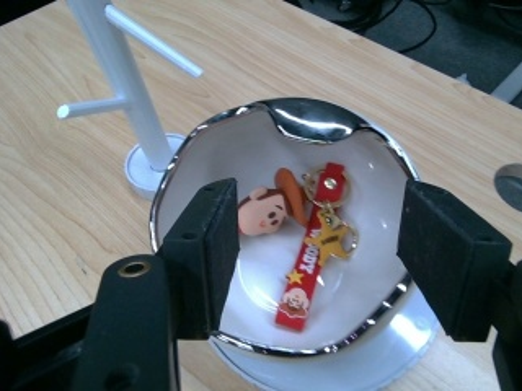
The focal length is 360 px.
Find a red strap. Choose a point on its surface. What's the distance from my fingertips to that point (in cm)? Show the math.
Where the fingertips would meet: pixel (319, 222), depth: about 11.2 cm
Red strap: pixel (296, 303), depth: about 20.1 cm
Forward = object depth - fingertip depth = 20.1 - 11.2 = 8.9 cm
Right of the fingertips: about -0.6 cm
Down from the fingertips: about 5.3 cm
Distance = sqrt(forward^2 + right^2 + down^2) = sqrt(8.9^2 + (-0.6)^2 + 5.3^2) = 10.4 cm
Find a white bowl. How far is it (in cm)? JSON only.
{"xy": [296, 134], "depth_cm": 15.9}
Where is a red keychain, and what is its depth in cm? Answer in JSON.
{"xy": [327, 227], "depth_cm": 21.9}
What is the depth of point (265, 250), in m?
0.230
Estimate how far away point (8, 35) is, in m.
0.395
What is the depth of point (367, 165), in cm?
20.8
